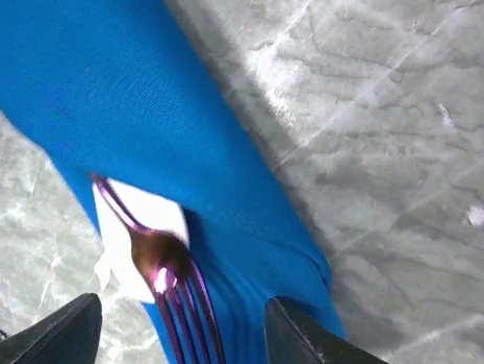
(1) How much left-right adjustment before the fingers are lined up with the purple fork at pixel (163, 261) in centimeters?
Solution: left: 0.7
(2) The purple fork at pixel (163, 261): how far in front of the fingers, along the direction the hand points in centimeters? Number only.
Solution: 1.4
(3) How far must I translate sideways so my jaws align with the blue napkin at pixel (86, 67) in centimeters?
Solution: left: 3.0
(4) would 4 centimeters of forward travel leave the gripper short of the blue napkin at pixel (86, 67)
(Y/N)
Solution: Y
